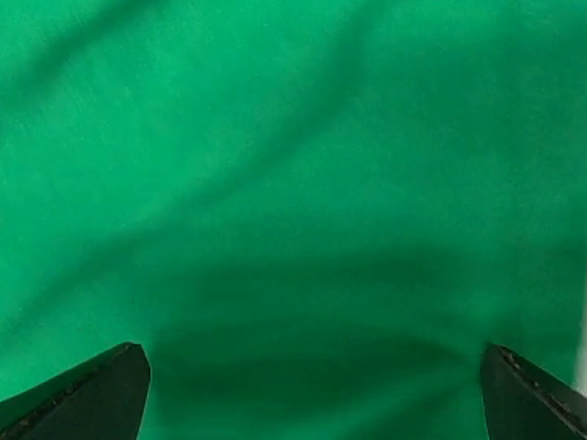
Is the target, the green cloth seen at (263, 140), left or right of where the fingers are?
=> Left for the green cloth seen at (263, 140).
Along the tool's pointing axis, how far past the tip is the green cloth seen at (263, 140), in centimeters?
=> 3.4 centimeters forward.
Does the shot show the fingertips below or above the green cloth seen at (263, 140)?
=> The fingertips appear below the green cloth seen at (263, 140) in the shot.
